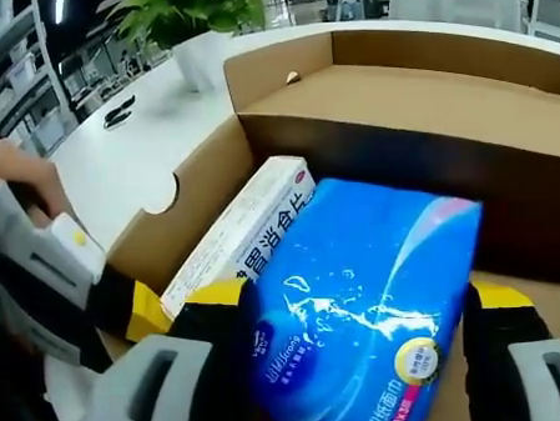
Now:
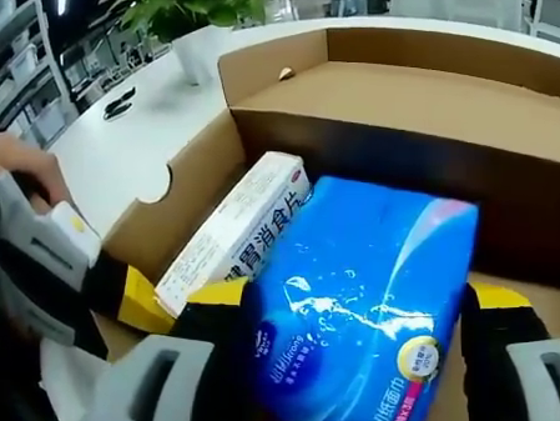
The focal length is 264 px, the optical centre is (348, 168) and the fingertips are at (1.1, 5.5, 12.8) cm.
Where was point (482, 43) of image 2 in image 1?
[484, 43]
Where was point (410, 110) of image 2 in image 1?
[419, 114]
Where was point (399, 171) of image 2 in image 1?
[403, 171]
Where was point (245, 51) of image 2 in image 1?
[251, 55]
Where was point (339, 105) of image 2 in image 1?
[346, 108]
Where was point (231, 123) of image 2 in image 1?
[239, 128]
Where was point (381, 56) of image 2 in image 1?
[385, 59]
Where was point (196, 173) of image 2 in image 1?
[203, 180]
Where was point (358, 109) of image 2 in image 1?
[365, 111]
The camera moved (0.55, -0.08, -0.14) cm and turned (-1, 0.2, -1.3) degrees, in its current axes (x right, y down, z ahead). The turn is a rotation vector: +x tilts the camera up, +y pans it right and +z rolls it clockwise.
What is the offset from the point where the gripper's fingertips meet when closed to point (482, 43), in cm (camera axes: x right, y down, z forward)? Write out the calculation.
In image 1: (484, 43)
Lens distortion: too large to triangulate
Depth by eye ≈ 20.8 cm
Right of the camera ≈ 12.8 cm
Down from the camera ≈ -12.0 cm
Offset = (right, down, depth) - fingertips = (12.8, -12.0, 20.8) - (1.1, 5.5, 12.8) = (11.7, -17.5, 8.0) cm
Between the fingers? no
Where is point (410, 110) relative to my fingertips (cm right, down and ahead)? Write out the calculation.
In image 1: (419, 114)
Lens distortion: small
Corrected for the turn = (419, 114) rotated by (1, -0.2, 1.3) degrees = (420, 111)
Shift in x = 420 - 410 = 10 px
Pixels from centre = 420 - 348 = 72 px
Depth = (focal length · move right - pixels from centre · move ahead) / shift = (264 · 0.55 - 72 · (-0.14)) / 10 = (145.2 - (-10.08)) / 10 = 155.28 / 10 = 15.5 cm
Right of the camera ≈ 3.8 cm
Down from the camera ≈ -3.6 cm
Offset = (right, down, depth) - fingertips = (3.8, -3.6, 15.5) - (1.1, 5.5, 12.8) = (2.7, -9.1, 2.7) cm
Between the fingers? no
